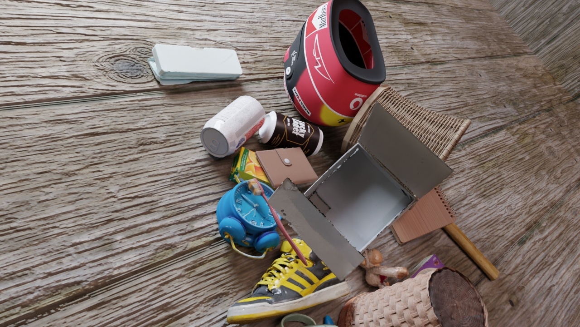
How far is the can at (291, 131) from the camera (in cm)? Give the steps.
Edges: (261, 126), (321, 146)
Physical size ~ 13.8 cm
Size in pixels = sqrt((321 - 261)**2 + (146 - 126)**2) = 63 px
Focal length ~ 420 px
Depth = focal length * physical size / size in pixels = 420 * 13.8 / 63 = 92.0 cm
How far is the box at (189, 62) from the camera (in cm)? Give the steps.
Edges: (148, 64), (240, 64)
Physical size ~ 19.8 cm
Size in pixels = 240 - 148 = 92 px
Depth = focal length * physical size / size in pixels = 420 * 19.8 / 92 = 90.4 cm
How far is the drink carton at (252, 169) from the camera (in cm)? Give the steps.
Edges: (228, 179), (268, 179)
Physical size ~ 7.9 cm
Size in pixels = 268 - 228 = 40 px
Depth = focal length * physical size / size in pixels = 420 * 7.9 / 40 = 83.0 cm
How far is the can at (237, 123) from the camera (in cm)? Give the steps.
Edges: (206, 150), (260, 102)
Physical size ~ 14.4 cm
Size in pixels = sqrt((260 - 206)**2 + (150 - 102)**2) = 72 px
Depth = focal length * physical size / size in pixels = 420 * 14.4 / 72 = 84.0 cm
